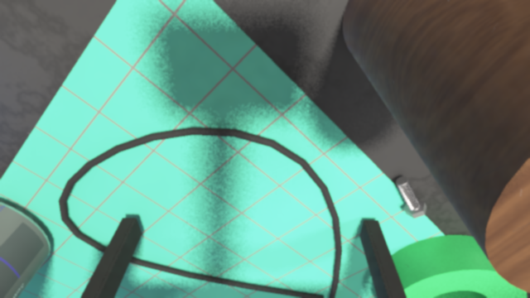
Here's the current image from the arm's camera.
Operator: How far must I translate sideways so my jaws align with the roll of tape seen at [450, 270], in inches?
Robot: 3.5 in to the right
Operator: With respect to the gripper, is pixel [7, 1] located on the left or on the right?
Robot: left
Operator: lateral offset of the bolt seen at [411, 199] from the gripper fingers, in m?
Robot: 0.068 m to the right
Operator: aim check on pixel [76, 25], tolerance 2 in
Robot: no
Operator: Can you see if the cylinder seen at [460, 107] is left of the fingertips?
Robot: no
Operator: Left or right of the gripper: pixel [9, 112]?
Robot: left
